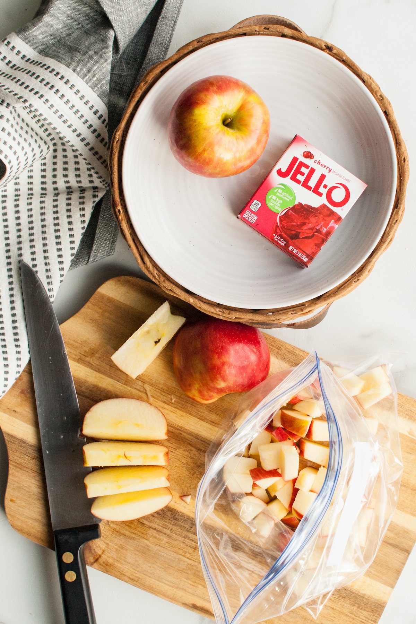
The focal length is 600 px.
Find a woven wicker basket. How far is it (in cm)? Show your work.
Pixel: (237, 312)
Edge pixels: (244, 20), (267, 325)
Span in the image = √((267 − 244)² + (325 − 20)²) = 306 px
True span ≈ 24.9 cm
Depth = focal length × true span ÷ span in the image = 600 × 24.9 ÷ 306 = 48.8 cm
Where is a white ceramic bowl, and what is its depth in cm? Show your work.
Pixel: (216, 204)
Edge pixels: (165, 271), (354, 77)
Span in the image = √((354 − 165)² + (271 − 77)²) = 271 px
True span ≈ 23.1 cm
Depth = focal length × true span ÷ span in the image = 600 × 23.1 ÷ 271 = 51.1 cm
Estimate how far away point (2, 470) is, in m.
0.555
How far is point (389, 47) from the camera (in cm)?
54.8
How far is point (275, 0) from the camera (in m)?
0.545
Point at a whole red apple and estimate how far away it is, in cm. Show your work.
Pixel: (217, 127)
Edge pixels: (179, 162), (256, 94)
Span in the image = √((256 − 179)² + (162 − 94)²) = 103 px
True span ≈ 7.9 cm
Depth = focal length × true span ÷ span in the image = 600 × 7.9 ÷ 103 = 46.0 cm
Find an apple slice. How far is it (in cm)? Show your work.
Pixel: (124, 454)
Edge pixels: (83, 453), (168, 455)
Span in the image = √((168 − 83)² + (455 − 453)²) = 85 px
True span ≈ 7.4 cm
Depth = focal length × true span ÷ span in the image = 600 × 7.4 ÷ 85 = 52.2 cm
